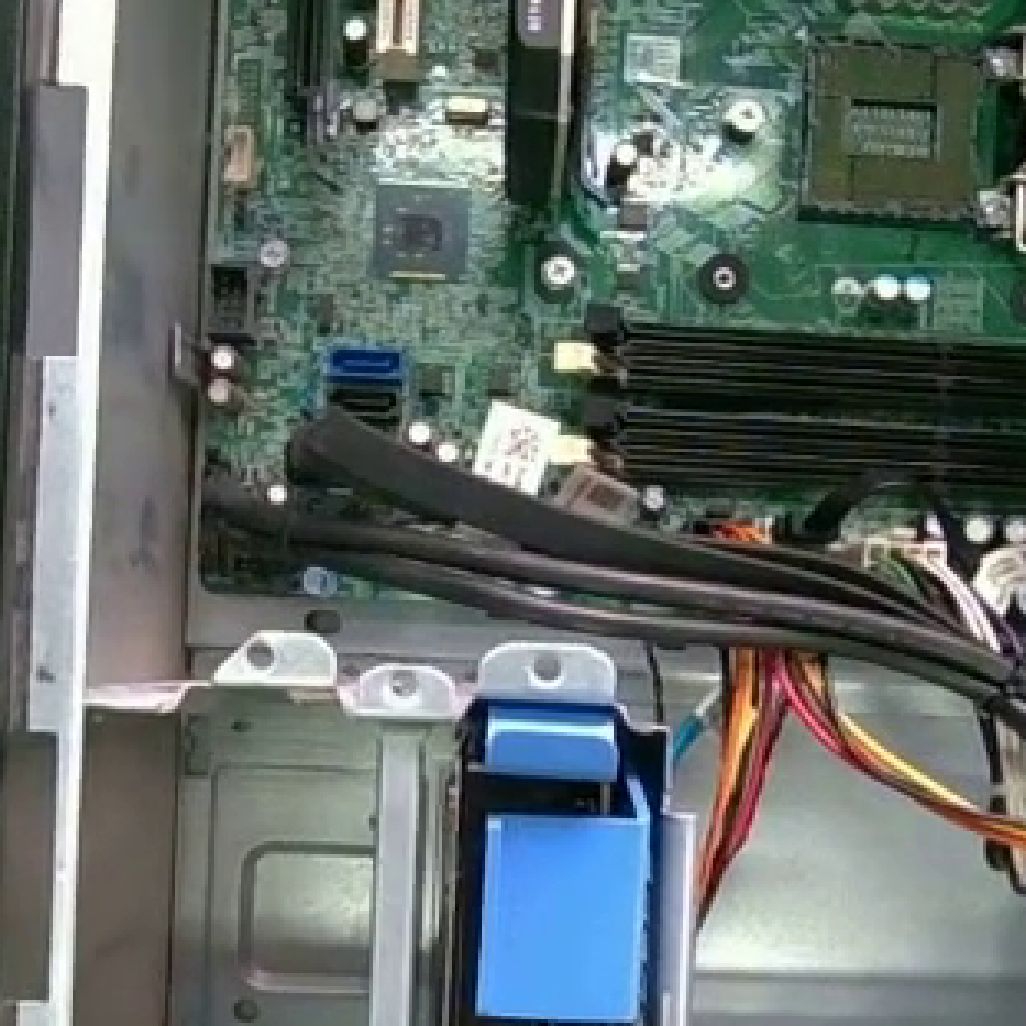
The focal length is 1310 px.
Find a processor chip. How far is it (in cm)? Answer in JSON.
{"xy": [889, 110], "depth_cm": 30.6}
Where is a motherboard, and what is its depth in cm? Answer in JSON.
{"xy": [608, 179], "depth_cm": 30.2}
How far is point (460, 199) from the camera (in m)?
0.303
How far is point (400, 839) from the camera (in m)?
0.168
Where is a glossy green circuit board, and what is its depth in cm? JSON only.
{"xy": [691, 44], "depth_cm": 30.6}
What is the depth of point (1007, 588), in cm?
29.9
